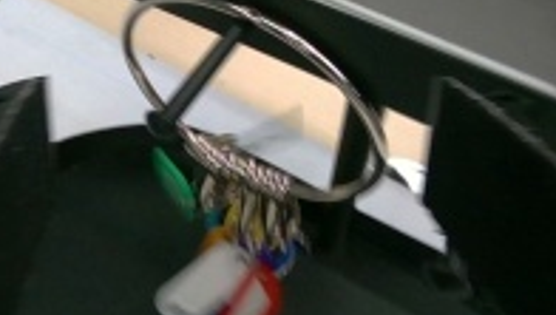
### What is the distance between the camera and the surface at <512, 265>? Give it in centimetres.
about 9.0 cm

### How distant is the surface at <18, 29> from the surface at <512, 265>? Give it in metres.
about 0.365 m

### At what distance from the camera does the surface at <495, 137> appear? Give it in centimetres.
about 9.2 cm

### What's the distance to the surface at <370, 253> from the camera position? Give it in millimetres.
about 317 mm

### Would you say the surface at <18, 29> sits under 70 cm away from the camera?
yes

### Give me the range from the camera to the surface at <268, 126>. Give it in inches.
about 13.9 in

